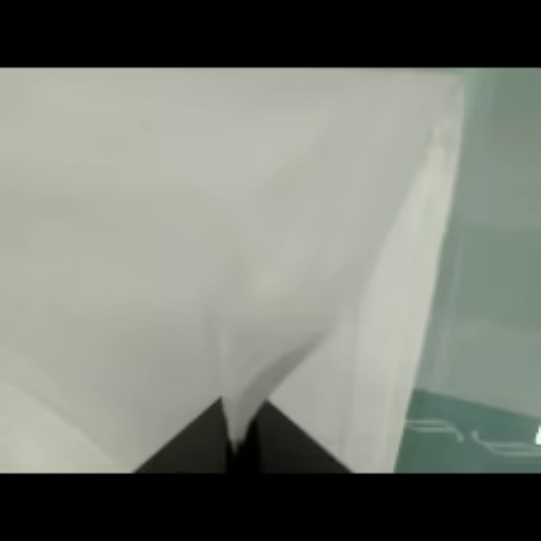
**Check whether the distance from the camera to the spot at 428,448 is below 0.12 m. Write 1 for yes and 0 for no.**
0

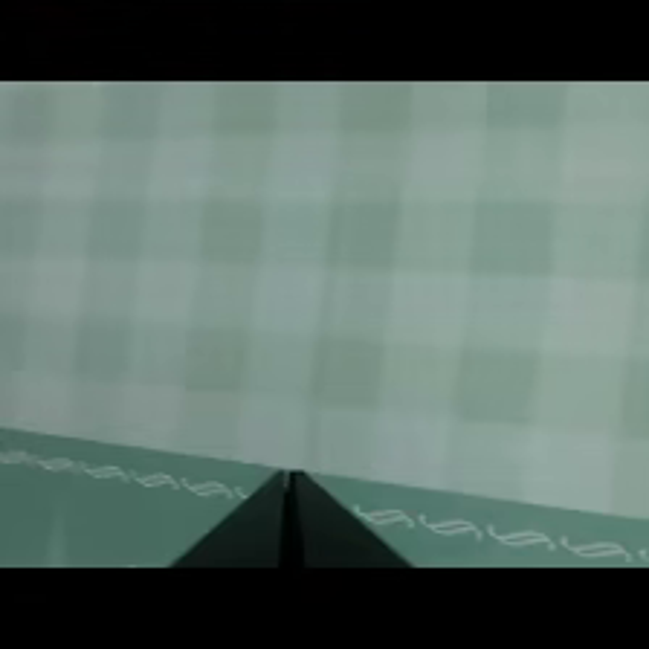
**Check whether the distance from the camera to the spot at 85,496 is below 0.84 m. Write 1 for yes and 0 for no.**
1

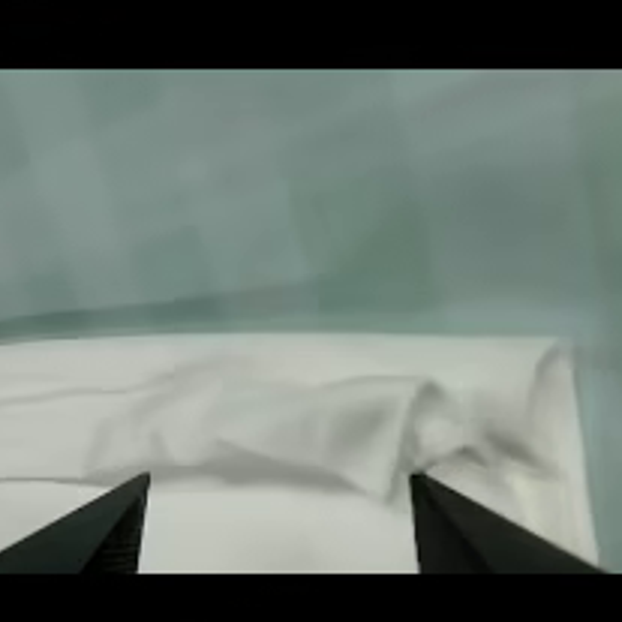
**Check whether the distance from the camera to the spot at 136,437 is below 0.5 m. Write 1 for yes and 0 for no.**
1

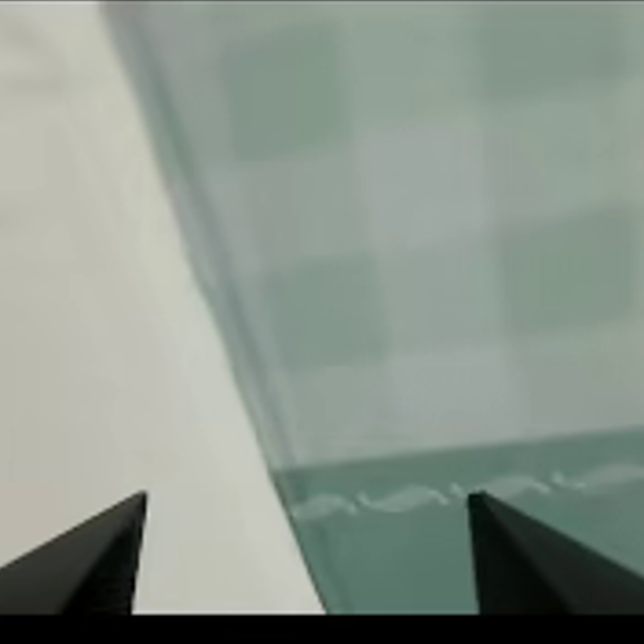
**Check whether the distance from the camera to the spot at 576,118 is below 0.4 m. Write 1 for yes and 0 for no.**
1

